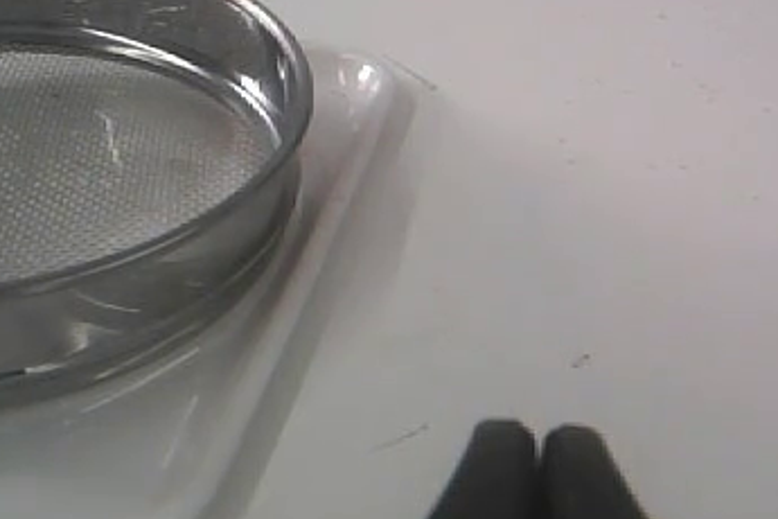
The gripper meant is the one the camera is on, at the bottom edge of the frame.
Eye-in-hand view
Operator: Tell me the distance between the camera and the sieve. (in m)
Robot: 0.408
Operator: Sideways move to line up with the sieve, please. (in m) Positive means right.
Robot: -0.170
